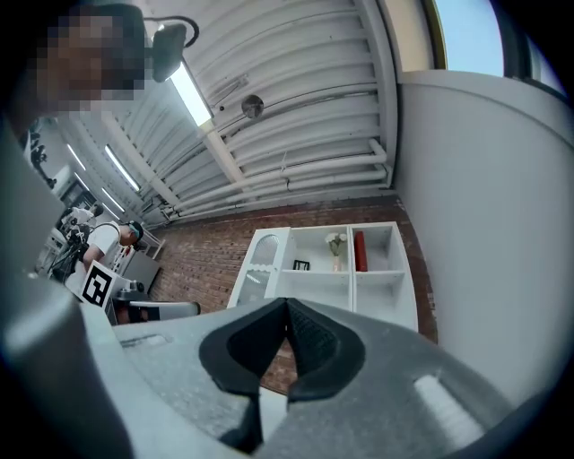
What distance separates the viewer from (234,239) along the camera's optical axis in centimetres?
169.5

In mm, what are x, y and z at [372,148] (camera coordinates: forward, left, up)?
(1179, -904, 854)

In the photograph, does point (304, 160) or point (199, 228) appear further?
point (199, 228)

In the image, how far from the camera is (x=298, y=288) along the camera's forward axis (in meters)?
0.931

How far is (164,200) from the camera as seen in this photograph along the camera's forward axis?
282.7cm

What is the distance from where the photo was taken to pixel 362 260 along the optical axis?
667 mm

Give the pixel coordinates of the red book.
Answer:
(359, 252)

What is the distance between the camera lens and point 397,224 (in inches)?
41.78

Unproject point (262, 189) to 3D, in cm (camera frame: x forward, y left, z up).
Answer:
(161.9, 31.2, 48.1)

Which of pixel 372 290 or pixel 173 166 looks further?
pixel 173 166

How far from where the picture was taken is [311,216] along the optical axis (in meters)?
1.498

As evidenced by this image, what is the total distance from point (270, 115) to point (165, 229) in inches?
154.33

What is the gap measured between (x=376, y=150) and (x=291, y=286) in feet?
4.870

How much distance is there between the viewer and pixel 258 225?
1.711m

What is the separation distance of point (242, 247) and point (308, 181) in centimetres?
106.1

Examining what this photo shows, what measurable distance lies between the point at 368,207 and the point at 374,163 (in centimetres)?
45.9

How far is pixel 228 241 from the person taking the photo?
1722 mm

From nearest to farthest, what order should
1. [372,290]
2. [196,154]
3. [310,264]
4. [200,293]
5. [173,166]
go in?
[372,290] < [310,264] < [200,293] < [196,154] < [173,166]
